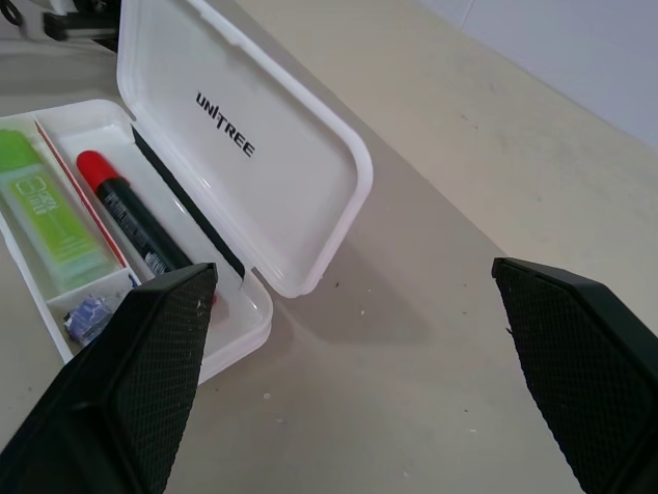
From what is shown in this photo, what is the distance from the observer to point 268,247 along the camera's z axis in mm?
220

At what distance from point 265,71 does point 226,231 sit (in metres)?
0.093

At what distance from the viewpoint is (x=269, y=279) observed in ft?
0.705

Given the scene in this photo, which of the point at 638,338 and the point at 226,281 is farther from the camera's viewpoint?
the point at 226,281

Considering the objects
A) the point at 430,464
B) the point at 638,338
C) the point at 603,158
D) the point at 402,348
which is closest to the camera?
the point at 638,338

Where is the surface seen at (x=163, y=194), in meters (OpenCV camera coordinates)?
(-0.107, -0.034, 0.262)

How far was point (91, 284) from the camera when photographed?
199 millimetres

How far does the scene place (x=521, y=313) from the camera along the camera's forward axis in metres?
0.090

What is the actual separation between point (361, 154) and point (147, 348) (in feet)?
0.384

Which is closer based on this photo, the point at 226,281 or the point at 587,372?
the point at 587,372

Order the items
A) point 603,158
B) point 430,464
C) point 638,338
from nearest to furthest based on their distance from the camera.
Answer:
point 638,338, point 430,464, point 603,158

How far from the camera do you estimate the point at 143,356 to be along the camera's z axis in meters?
0.063

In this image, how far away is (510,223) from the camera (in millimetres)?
366

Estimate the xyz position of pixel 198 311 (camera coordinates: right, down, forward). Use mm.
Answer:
(-29, 14, 90)

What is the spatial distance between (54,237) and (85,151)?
8.5 centimetres

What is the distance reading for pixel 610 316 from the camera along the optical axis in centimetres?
6.7

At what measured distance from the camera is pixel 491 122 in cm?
51.0

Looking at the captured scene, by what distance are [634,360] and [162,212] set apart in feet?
0.812

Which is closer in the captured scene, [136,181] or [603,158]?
[136,181]

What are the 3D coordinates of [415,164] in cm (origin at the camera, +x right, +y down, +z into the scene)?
(8.4, -8.0, 39.7)

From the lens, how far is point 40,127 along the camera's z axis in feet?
0.841
